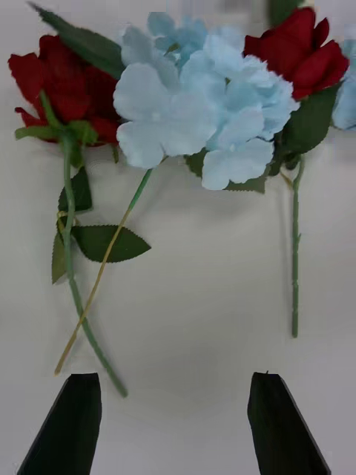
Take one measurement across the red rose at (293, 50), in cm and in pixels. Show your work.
Physical size ≈ 6.0 cm
Endpoints: (280, 25), (315, 91)
Size in the image = sqrt((315 - 280)^2 + (91 - 25)^2) = 75 px
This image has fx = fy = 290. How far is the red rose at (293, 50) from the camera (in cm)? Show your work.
Distance = focal length * physical size / size in the image = 290 * 6.0 / 75 = 23.2 cm
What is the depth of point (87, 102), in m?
0.202
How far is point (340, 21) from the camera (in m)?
0.326
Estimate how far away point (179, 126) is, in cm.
17.7
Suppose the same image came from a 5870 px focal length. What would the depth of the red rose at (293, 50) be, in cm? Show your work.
Distance = focal length * physical size / size in the image = 5870 * 6.0 / 75 = 469.6 cm
